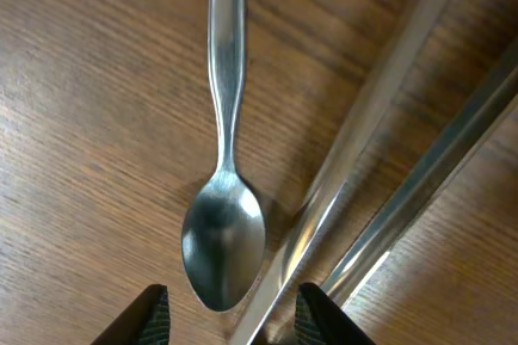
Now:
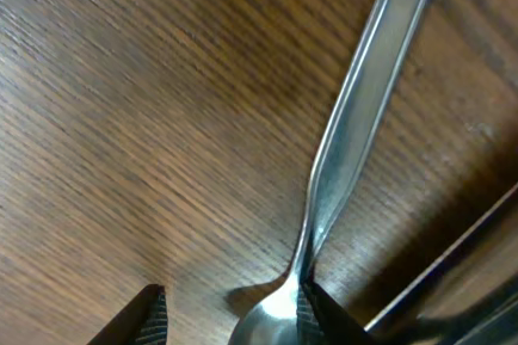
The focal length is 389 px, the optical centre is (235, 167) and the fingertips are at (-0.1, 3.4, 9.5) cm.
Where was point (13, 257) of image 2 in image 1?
[32, 236]
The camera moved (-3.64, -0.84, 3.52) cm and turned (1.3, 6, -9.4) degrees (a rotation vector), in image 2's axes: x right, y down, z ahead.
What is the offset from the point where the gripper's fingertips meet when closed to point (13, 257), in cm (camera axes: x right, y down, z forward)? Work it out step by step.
In image 1: (32, 236)
Lens distortion: small
Corrected for the turn = (32, 236) rotated by (-1.3, -6, 9.4) degrees = (-34, 210)
Shift in x = -34 - 13 = -47 px
Pixels from centre = -34 - 235 = -269 px
Depth = (focal length · move right - pixels from centre · move ahead) / shift = (389 · (-3.64) - (-269) · 3.52) / (-47) = (-1415.96 - (-946.88)) / (-47) = -469.08 / (-47) = 10.0 cm
Right of the camera = (x - centre x) · depth / focal length = (13 - 235) · 10.0 / 389 = -5.7 cm
Down from the camera = (y - centre y) · depth / focal length = (257 - 167) · 10.0 / 389 = 2.3 cm
From the fingertips = (right, down, depth) - fingertips = (-5.7, 2.3, 10.0) - (-0.1, 3.4, 9.5) = (-5.6, -1.1, 0.5) cm
Between the fingers? no
